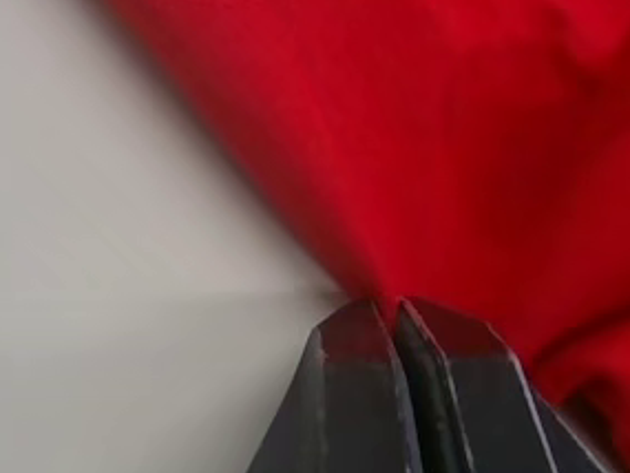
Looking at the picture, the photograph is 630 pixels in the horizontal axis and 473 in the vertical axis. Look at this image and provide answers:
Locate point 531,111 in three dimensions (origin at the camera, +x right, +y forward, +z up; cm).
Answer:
(2.8, 11.4, 1.6)

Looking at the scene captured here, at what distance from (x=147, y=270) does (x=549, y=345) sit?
4.7cm

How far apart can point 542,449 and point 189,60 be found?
6.0 centimetres

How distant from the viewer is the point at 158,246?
10.4 cm

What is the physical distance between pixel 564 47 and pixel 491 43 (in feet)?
0.038

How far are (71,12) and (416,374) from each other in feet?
0.240

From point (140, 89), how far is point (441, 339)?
0.059 meters

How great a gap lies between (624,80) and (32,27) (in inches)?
3.11

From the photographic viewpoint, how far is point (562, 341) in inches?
3.90

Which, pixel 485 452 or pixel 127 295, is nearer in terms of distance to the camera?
pixel 485 452

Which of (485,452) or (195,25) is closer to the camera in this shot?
(485,452)

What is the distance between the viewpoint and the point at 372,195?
0.328 ft

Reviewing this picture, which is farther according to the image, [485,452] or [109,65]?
[109,65]

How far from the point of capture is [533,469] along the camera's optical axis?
0.065 metres

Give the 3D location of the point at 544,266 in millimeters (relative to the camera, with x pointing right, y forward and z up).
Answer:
(26, 101, -3)

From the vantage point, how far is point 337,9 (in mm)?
112

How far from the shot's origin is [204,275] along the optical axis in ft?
0.343

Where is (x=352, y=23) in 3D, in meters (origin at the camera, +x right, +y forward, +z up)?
(0.005, 0.112, 0.027)

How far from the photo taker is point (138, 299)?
99mm

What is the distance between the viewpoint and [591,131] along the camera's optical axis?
0.365 ft

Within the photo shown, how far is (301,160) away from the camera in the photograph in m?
0.098
